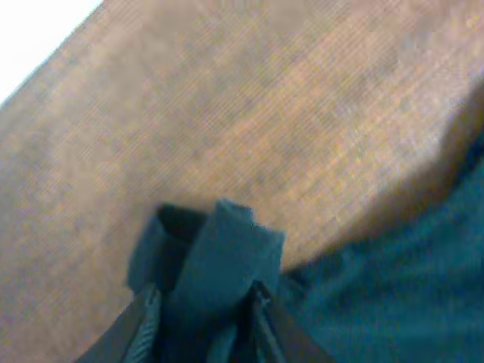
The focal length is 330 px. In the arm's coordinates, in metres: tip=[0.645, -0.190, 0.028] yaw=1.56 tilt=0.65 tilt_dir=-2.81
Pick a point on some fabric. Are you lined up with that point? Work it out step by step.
Fabric: pixel (415, 296)
Where the gripper would land if it went straight down: (204, 297)
Error right in the image: about 0.063 m
Error up in the image: about -0.001 m
Image right, in the arm's axes = (cos(yaw), sin(yaw)) = (cos(1.56), sin(1.56)) = (0.011, 1.000)
Image up, in the arm's axes = (-sin(yaw), cos(yaw)) = (-1.000, 0.011)
Move = error right * image right + error up * image up = 0.063 * (0.011, 1.000) + (-0.001) * (-1.000, 0.011) = (0.002, 0.063) m
New position = tip + move = (0.645, -0.190) + (0.002, 0.063) = (0.647, -0.127) m
Distance to move = sqrt(0.002^2 + 0.063^2) = 0.063 m
Lined up (within 0.02 m)? 0.063 >= 0.02, so no
